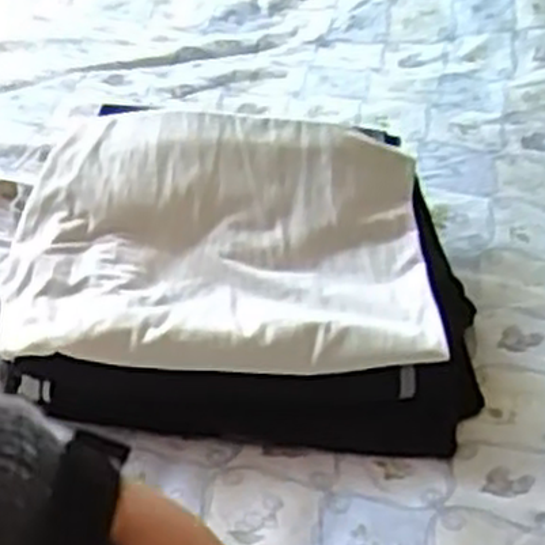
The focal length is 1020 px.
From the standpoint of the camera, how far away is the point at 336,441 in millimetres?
702

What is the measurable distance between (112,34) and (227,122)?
17.90 inches

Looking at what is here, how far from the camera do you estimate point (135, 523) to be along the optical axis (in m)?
0.33

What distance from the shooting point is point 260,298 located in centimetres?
71.7

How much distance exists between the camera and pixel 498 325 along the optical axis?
806 millimetres

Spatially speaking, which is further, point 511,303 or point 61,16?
point 61,16

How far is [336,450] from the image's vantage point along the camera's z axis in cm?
70.6

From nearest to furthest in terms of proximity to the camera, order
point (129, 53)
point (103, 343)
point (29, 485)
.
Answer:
point (29, 485)
point (103, 343)
point (129, 53)

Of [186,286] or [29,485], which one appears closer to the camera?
[29,485]

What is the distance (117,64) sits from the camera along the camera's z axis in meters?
1.09

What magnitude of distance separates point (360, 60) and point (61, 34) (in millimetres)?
344

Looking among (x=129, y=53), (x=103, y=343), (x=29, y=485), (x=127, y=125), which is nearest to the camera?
(x=29, y=485)

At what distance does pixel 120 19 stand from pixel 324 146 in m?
0.53

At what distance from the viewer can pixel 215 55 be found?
1151mm

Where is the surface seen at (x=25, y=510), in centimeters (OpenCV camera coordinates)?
(-7.6, 7.3, 31.0)

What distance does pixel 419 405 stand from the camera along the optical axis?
703mm

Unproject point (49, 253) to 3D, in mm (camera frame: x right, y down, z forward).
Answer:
(-159, -14, 718)

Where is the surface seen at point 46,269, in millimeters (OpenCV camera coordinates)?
(-159, -2, 707)

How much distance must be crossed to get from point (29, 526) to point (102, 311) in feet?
1.23

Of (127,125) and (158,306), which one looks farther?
(127,125)

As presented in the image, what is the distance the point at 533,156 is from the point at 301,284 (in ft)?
1.26

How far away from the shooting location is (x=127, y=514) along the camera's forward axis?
33.4cm

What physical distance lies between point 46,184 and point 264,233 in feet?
0.55
